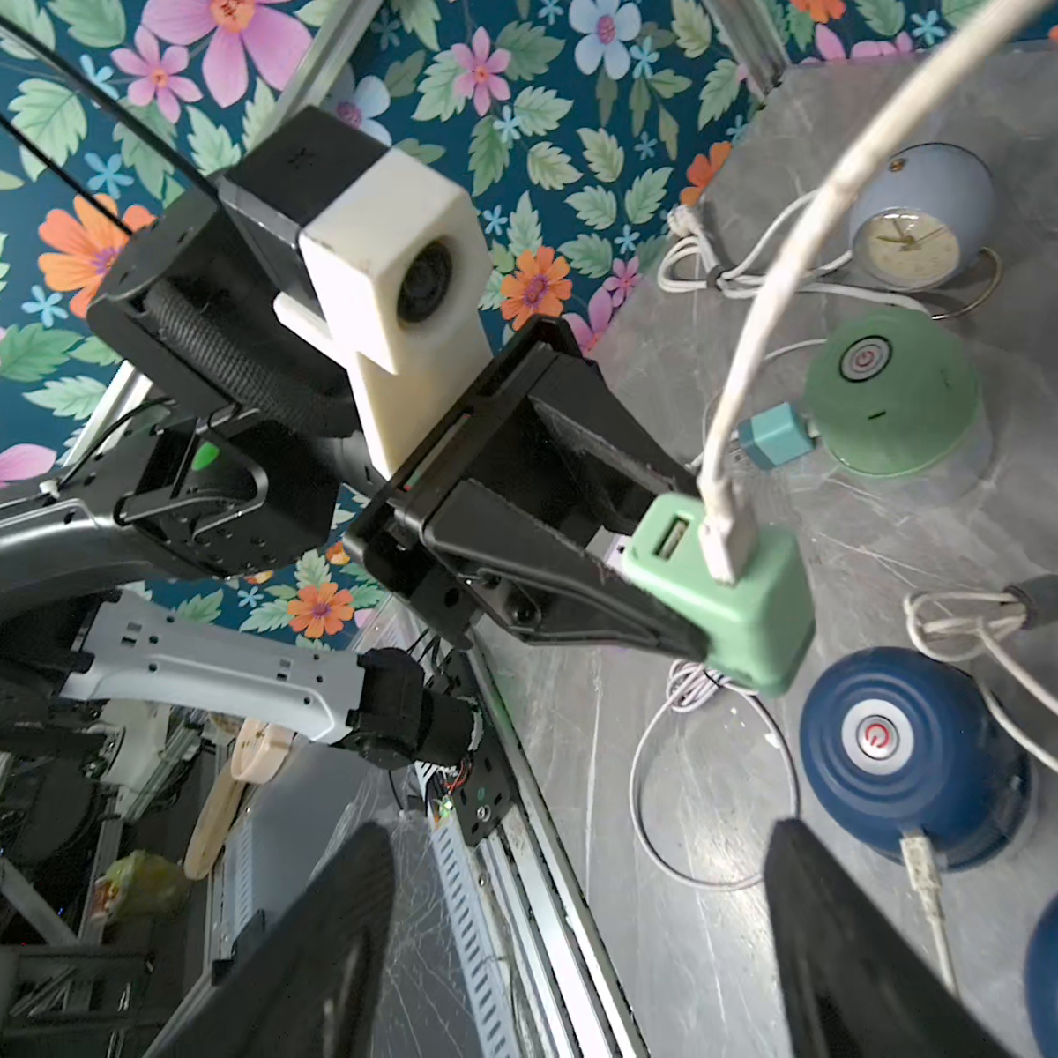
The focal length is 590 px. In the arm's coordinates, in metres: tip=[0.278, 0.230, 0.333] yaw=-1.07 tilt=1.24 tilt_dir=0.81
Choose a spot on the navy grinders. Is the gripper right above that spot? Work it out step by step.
Navy grinders: pixel (905, 742)
Spot straight below the gripper: (1005, 956)
Error right in the image ≈ 0.010 m (measured parallel to the ground, though from here the point appears left of the landing spot)
Error up in the image ≈ 0.065 m
Image right, in the arm's axes = (cos(yaw), sin(yaw)) = (cos(-1.07), sin(-1.07)) = (0.480, -0.877)
Image up, in the arm's axes = (-sin(yaw), cos(yaw)) = (0.877, 0.480)
Move = error right · image right + error up · image up = 0.010 · (0.480, -0.877) + 0.065 · (0.877, 0.480) = (0.062, 0.022) m
Target = tip + move = (0.278, 0.230) + (0.062, 0.022) = (0.340, 0.252) m
Length of the move = √(0.062² + 0.022²) = 0.066 m
Lined up (within 0.02 m)? 0.066 ≥ 0.02, so no
